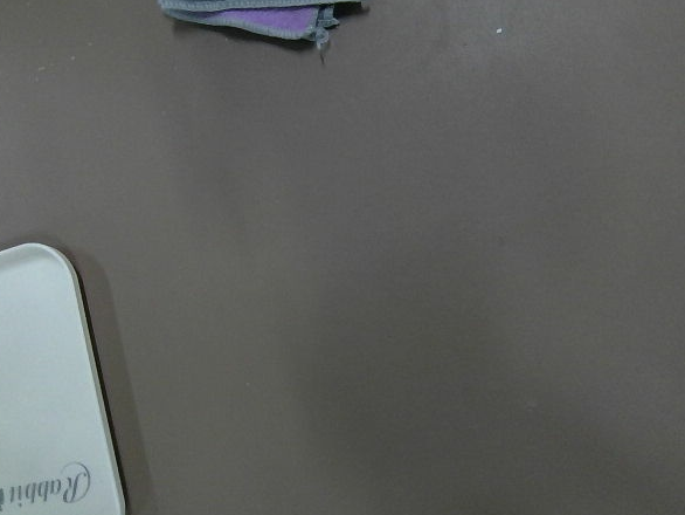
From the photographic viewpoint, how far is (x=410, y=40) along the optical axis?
0.323 meters

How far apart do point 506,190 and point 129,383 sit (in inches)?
11.02

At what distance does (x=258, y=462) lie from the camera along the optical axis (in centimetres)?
35.1

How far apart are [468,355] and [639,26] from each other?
0.672 feet

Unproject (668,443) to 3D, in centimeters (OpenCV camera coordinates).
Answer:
(17.5, 10.0, 29.2)

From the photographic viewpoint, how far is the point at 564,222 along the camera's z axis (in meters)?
0.303

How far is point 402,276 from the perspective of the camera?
0.327m

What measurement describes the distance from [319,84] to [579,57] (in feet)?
0.495

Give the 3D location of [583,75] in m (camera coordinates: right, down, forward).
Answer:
(0.134, -0.101, 0.300)

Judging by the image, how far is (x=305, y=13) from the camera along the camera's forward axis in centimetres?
33.4

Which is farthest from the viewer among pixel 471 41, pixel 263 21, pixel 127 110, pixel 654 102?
pixel 127 110

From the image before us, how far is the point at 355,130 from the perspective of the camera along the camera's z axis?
0.332 m

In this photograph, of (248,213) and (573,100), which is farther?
(248,213)

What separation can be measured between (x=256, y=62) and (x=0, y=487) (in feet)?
1.181

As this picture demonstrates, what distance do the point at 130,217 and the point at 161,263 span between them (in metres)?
0.040

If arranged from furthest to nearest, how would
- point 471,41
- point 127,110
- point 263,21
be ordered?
point 127,110 → point 263,21 → point 471,41

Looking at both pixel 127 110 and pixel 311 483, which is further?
pixel 127 110

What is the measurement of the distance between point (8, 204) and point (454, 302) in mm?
329

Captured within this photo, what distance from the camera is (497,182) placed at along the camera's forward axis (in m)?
0.312

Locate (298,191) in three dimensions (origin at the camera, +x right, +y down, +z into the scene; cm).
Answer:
(-2.8, -4.2, 34.2)

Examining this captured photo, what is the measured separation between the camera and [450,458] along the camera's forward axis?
0.321m

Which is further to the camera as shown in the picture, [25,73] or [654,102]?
[25,73]

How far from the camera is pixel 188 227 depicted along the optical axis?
0.361m
